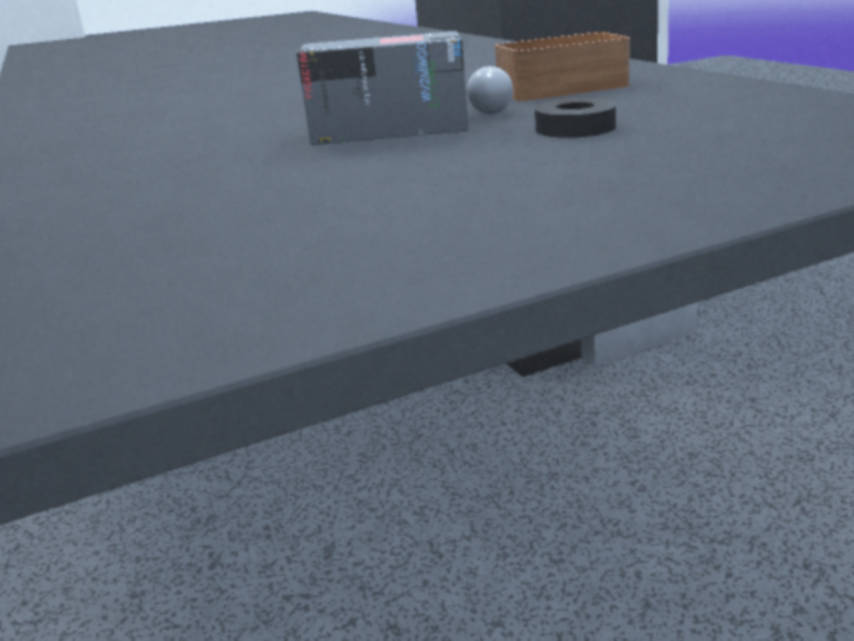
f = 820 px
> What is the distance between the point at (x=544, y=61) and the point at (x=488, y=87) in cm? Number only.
9.5
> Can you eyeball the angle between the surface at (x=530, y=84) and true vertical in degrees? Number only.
0
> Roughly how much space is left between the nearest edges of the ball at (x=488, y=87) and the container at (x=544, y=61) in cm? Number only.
3.6
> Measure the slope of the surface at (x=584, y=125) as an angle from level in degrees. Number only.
90
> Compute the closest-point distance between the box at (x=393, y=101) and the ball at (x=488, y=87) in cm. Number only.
0.6
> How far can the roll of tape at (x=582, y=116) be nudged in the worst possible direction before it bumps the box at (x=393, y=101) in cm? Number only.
5.8
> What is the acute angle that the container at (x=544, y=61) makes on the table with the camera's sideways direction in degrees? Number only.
16
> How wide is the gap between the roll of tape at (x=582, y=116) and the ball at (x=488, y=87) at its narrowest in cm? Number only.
5.5
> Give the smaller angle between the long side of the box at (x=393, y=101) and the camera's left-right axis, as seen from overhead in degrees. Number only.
2
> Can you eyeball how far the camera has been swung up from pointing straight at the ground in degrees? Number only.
64
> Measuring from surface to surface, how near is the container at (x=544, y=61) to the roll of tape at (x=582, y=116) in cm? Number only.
10.4
